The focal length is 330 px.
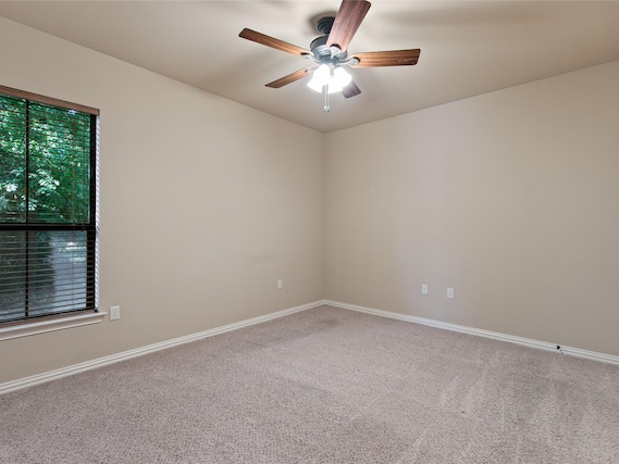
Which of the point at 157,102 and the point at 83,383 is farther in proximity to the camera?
the point at 157,102

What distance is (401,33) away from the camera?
8.05 feet

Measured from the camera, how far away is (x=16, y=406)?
2243 mm

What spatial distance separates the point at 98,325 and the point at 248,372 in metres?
1.34

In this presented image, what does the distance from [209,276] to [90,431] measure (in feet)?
6.03

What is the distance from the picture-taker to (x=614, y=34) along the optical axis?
2375 mm

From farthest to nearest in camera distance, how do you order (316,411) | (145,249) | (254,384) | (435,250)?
(435,250), (145,249), (254,384), (316,411)

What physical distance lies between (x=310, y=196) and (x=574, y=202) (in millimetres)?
3108

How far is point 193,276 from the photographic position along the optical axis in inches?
139

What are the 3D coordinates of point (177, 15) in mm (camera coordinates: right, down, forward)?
(-908, -1504, 2349)

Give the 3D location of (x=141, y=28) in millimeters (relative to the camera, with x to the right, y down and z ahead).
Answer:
(-1234, -1507, 2517)

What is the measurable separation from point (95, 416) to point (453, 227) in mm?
3603

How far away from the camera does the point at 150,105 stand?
10.5ft

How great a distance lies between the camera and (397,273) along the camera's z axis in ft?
14.0

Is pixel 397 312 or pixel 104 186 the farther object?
pixel 397 312

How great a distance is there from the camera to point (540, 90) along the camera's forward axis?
3.15m

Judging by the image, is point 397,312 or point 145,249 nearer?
point 145,249

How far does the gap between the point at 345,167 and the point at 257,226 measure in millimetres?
1605

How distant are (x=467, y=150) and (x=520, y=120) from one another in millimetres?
568

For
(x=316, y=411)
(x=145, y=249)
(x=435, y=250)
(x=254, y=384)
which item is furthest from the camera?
(x=435, y=250)

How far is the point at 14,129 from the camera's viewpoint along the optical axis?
2.50 metres

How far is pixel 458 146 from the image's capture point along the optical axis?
3.70m

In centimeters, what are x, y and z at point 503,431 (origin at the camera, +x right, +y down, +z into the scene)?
(111, 114, 185)
